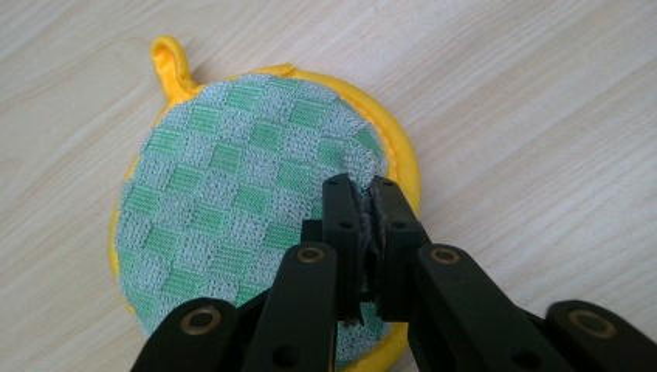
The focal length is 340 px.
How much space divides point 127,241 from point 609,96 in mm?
182

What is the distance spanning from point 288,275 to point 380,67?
104 millimetres

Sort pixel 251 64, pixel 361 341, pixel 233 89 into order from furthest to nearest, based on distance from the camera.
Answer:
pixel 251 64, pixel 233 89, pixel 361 341

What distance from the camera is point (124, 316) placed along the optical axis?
0.471 feet

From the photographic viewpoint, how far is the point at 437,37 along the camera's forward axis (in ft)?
0.45

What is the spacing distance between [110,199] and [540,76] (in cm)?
18.8

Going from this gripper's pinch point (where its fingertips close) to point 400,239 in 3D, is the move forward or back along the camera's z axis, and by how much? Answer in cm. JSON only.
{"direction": "back", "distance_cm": 3.6}

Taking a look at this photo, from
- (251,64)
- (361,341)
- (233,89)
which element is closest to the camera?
(361,341)

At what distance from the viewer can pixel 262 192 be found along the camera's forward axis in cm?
11.5

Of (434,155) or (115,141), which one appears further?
(115,141)

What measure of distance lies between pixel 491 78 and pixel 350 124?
6.1 cm

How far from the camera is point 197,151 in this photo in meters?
0.12

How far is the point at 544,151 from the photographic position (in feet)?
0.41

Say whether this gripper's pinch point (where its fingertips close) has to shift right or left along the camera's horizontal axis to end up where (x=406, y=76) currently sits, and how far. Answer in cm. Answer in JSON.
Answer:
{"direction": "right", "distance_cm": 2.2}

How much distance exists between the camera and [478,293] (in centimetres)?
6.0

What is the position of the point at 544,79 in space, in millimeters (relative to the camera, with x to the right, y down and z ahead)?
(83, -41, 129)

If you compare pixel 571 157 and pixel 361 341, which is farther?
pixel 571 157

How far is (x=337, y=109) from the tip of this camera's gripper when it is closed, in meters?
0.04

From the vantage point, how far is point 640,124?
0.399ft

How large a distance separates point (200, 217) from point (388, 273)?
0.07 meters

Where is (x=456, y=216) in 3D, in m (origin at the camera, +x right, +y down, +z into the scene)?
(0.049, 0.011, 0.128)

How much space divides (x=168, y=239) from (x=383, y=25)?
119mm

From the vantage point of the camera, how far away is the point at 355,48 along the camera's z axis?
14.2cm

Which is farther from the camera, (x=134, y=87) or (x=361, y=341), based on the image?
(x=134, y=87)

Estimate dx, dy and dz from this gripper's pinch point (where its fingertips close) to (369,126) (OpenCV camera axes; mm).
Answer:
(5, -29, 9)

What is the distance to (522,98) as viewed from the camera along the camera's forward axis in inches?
5.08

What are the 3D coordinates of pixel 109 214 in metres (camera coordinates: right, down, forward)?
(-0.099, 0.013, 0.150)
